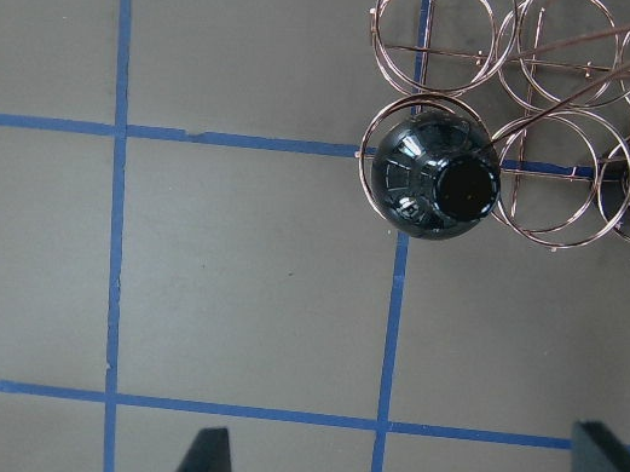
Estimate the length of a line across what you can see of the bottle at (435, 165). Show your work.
True size: about 7.0 cm
Endpoints: (435, 110), (435, 239)
Apparent size = 239 - 110 = 129 px
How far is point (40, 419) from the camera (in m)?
0.509
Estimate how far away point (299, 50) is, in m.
0.454
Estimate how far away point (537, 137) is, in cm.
45.8
